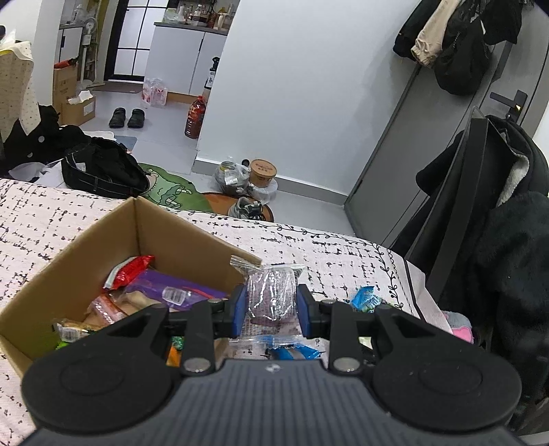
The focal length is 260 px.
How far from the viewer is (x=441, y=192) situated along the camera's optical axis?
0.407 metres

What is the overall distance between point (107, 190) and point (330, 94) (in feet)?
3.580

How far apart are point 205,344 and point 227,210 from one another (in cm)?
110.6

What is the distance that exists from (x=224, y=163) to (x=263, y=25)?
698 mm

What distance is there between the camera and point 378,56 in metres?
0.958

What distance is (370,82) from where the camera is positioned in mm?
1059

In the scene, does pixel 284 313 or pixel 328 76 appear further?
pixel 328 76

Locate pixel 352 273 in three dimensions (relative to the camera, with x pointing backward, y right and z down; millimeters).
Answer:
(-377, 124, 70)

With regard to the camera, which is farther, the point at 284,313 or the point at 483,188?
the point at 483,188

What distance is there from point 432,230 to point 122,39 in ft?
10.824

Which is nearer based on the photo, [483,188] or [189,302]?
[189,302]

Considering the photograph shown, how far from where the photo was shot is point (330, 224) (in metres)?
1.374

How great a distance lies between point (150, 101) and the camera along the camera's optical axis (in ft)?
6.146

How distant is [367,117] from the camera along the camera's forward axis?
1.196m

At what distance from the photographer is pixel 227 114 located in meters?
1.160

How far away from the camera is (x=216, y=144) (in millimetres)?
1267

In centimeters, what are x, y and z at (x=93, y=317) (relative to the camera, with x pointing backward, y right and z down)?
(-20.2, -18.3, 9.0)
